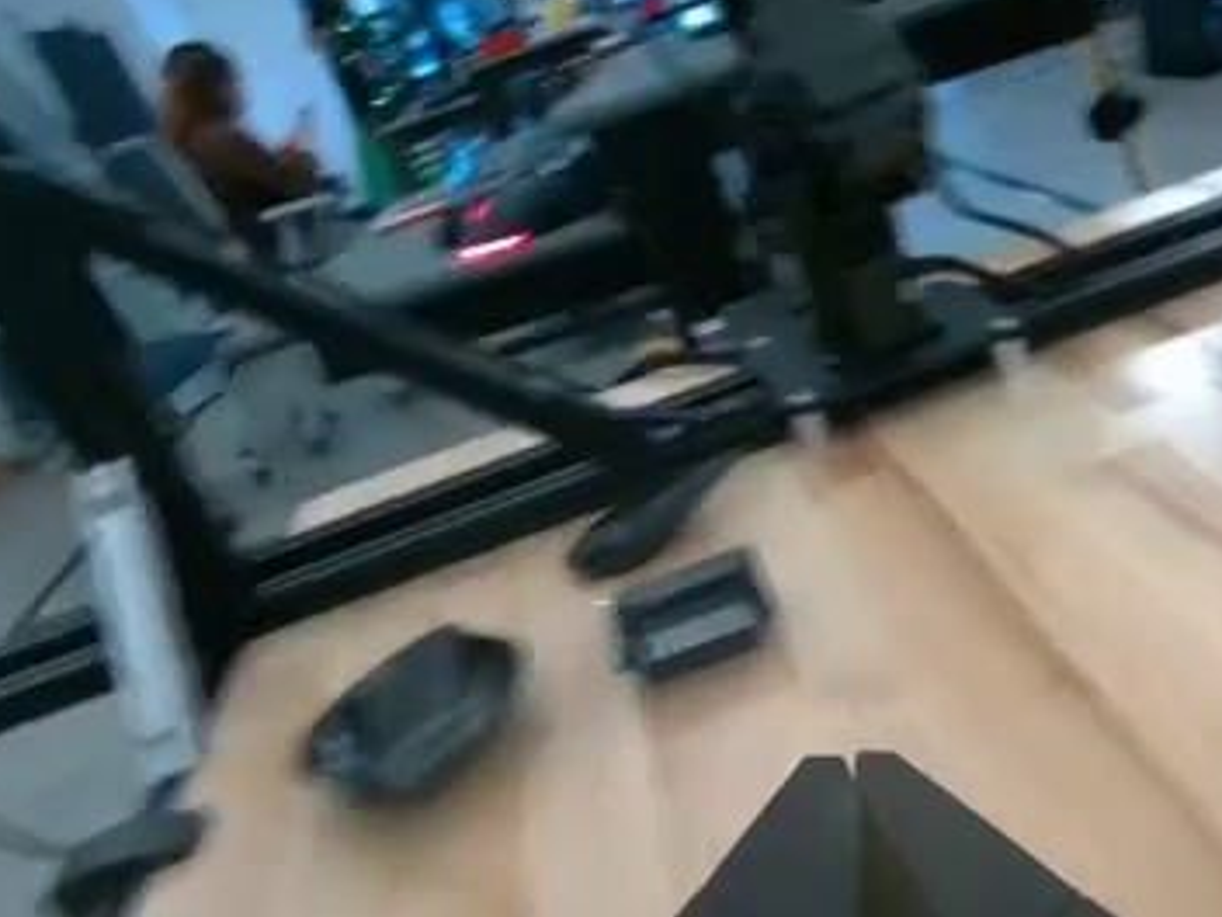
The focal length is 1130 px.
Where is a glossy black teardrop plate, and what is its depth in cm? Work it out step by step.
Position in the image: (404, 727)
Edge pixels: (337, 788), (505, 643)
Apparent size = sqrt((505 - 337)^2 + (788 - 643)^2) = 222 px
Actual size ≈ 8.0 cm
Depth = focal length * actual size / apparent size = 1130 * 8.0 / 222 = 40.7 cm
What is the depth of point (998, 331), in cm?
56.1
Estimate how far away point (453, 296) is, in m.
0.891
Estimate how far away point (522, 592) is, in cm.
52.4
